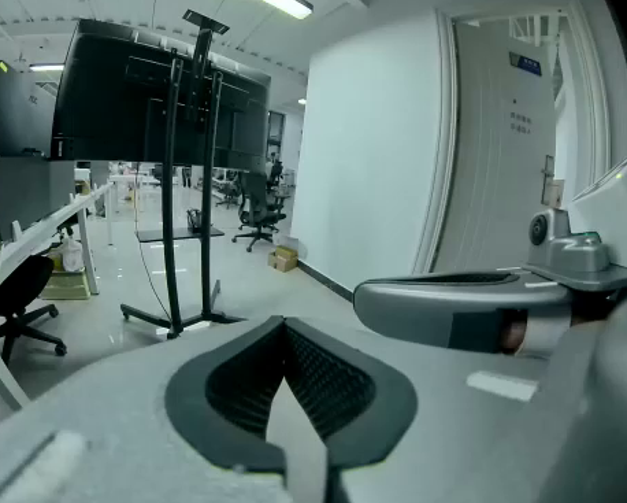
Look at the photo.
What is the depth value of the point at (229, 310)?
1401 millimeters

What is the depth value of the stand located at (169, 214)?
777 millimeters

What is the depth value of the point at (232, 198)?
4505 millimeters

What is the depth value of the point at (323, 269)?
2017 millimeters

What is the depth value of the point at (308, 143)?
1913 millimeters

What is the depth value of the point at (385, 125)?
1335 millimeters

